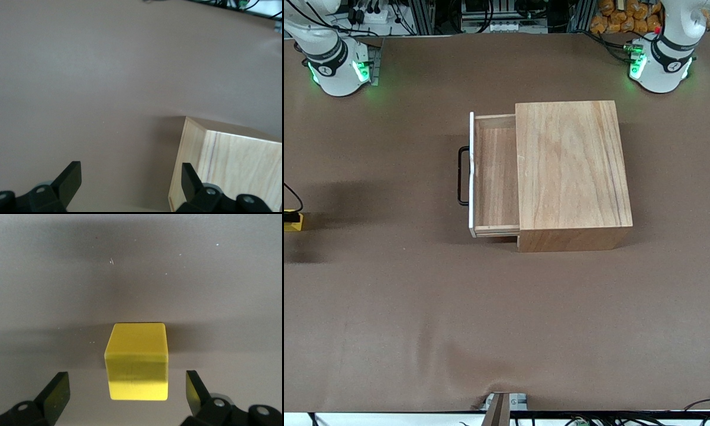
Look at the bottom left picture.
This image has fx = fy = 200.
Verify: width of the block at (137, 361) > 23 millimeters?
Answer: Yep
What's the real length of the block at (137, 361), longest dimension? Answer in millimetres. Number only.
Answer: 68
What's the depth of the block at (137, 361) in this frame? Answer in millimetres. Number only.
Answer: 149
